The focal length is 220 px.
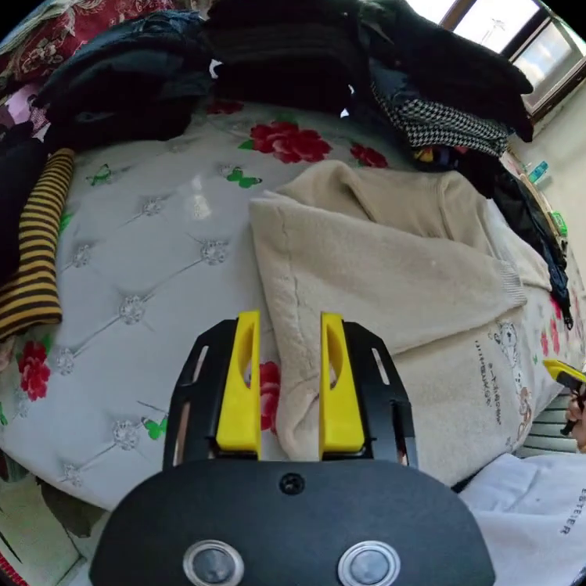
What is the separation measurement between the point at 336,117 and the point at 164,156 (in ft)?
1.44

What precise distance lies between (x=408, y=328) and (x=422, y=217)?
226 mm

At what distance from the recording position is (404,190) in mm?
372

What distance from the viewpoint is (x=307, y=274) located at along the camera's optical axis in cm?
25.3

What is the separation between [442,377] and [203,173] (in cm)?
49.4

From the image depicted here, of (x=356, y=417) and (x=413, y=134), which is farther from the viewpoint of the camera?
(x=413, y=134)

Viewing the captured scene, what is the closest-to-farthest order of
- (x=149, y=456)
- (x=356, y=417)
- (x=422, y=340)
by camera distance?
(x=356, y=417) → (x=149, y=456) → (x=422, y=340)

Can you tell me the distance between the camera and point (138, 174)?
30.4 cm

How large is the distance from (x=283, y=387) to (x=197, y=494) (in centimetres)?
18.9

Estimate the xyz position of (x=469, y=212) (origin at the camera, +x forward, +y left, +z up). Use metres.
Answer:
(0.410, -0.422, 0.204)

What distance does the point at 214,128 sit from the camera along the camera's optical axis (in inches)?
14.83

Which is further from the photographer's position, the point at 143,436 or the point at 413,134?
the point at 413,134

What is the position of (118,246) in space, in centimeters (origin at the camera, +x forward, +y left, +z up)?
(25.7, 25.1, 7.2)

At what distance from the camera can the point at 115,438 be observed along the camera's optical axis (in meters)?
0.17

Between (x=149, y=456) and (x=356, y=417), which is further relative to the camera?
(x=149, y=456)

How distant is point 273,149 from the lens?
379 millimetres

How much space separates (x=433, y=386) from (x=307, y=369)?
0.637 feet

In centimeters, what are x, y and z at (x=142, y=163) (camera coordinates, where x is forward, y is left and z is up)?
(31.2, 27.7, 24.4)

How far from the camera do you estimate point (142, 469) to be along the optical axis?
0.549ft

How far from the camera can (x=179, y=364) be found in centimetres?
22.8

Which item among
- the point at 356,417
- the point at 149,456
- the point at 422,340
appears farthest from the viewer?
the point at 422,340

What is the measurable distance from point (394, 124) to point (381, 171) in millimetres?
129

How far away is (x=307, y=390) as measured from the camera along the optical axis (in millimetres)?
206
